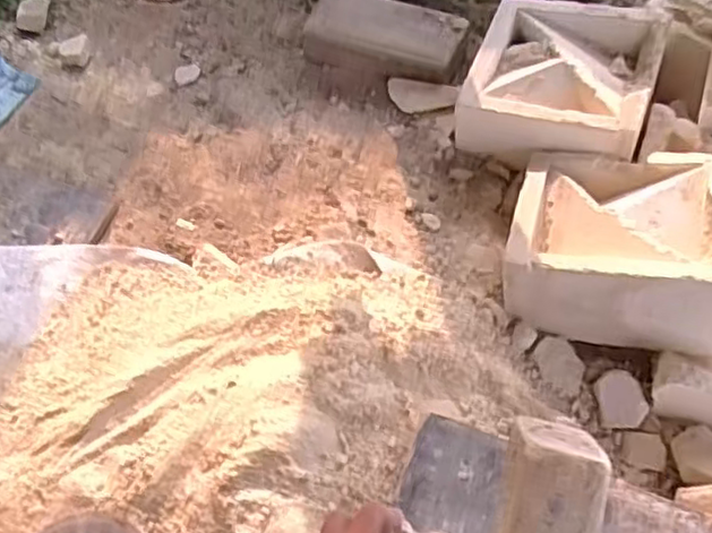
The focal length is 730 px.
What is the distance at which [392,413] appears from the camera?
0.672m

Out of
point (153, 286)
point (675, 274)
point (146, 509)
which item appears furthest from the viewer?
point (153, 286)

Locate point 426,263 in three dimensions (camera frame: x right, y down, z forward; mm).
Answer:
(76, -4, 817)

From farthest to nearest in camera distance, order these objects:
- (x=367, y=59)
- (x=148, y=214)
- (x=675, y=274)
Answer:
(x=367, y=59) > (x=148, y=214) > (x=675, y=274)

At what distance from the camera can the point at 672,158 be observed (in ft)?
2.647

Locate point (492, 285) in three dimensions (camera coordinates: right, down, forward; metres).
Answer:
(0.144, 0.020, 0.797)

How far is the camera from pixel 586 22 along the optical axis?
89.9 cm

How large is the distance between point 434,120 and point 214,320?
0.401 meters

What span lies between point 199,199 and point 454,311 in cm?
34.4

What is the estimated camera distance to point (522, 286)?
2.416 feet

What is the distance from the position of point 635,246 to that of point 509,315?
0.136m

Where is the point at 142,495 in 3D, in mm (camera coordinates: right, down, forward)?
(-183, 194, 607)

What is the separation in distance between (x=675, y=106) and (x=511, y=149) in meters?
0.221

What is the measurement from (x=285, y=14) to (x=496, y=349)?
0.623 metres

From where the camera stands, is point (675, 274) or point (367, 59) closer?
point (675, 274)

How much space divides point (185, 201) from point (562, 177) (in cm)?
44.0

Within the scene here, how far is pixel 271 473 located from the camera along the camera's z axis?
618 millimetres

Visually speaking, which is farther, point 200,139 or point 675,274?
point 200,139

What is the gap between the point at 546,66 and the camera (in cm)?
86.6

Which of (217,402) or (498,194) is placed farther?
(498,194)

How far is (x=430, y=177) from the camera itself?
89.8cm

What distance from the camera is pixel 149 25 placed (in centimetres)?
107.2

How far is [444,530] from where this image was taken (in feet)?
1.973
